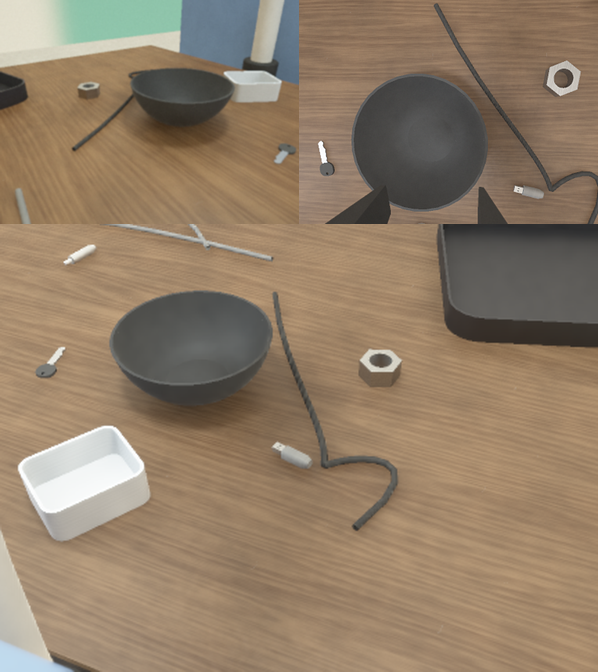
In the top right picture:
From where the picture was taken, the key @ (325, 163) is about 34.4 centimetres away.
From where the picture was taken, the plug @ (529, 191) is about 28.1 centimetres away.
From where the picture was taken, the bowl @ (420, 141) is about 31.7 centimetres away.
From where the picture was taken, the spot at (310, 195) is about 35.2 centimetres away.
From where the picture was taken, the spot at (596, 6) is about 28.0 centimetres away.
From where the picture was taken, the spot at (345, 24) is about 34.2 centimetres away.
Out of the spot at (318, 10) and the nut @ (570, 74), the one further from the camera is the spot at (318, 10).
